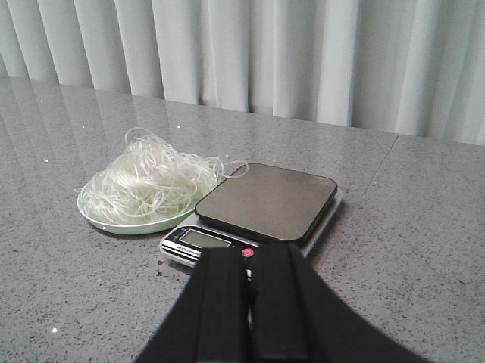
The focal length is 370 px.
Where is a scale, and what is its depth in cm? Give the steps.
Position in the image: (265, 204)
Edge pixels: (187, 218), (339, 204)
Size in pixels = √((339 − 187)² + (218 − 204)²) = 153 px
Physical size ≈ 18.4 cm
Distance from the camera = focal length × physical size / size in pixels = 370 × 18.4 / 153 = 44.5 cm
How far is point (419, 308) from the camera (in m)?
0.335
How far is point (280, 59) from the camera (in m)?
0.745
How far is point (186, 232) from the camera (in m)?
0.412
